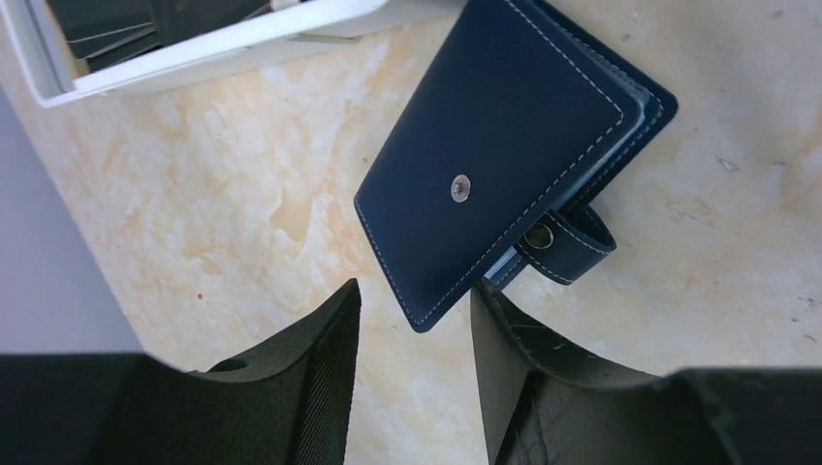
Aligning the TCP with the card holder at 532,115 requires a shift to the right.
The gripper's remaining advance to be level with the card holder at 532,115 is 0.8 in.
